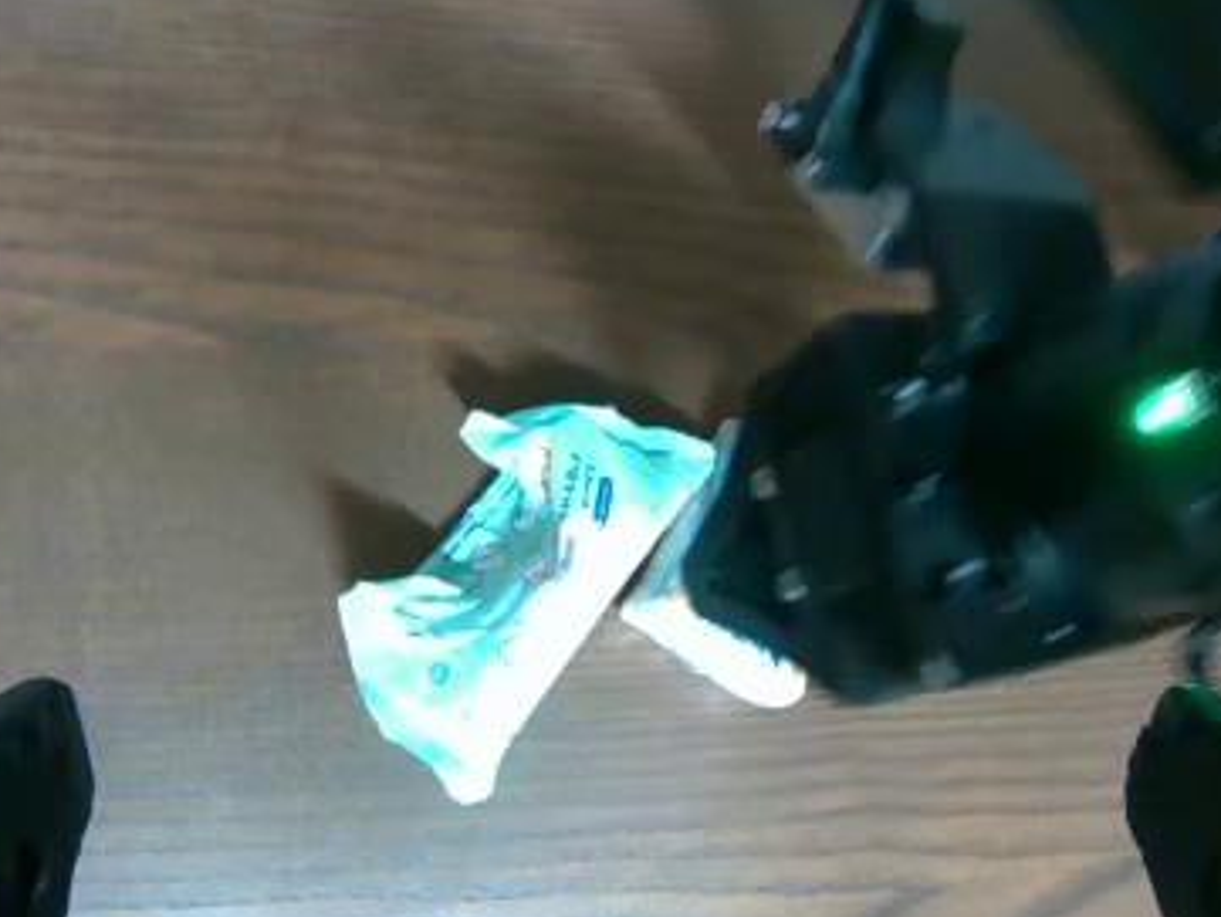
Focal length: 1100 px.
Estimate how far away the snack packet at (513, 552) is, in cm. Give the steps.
Physical size ~ 10.7 cm
Edges: (388, 735), (609, 412)
Apparent size = sqrt((609 - 388)**2 + (735 - 412)**2) = 391 px
Depth = focal length * physical size / apparent size = 1100 * 10.7 / 391 = 30.1 cm
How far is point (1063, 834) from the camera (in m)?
0.355
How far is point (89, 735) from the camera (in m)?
0.302
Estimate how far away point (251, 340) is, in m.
0.340
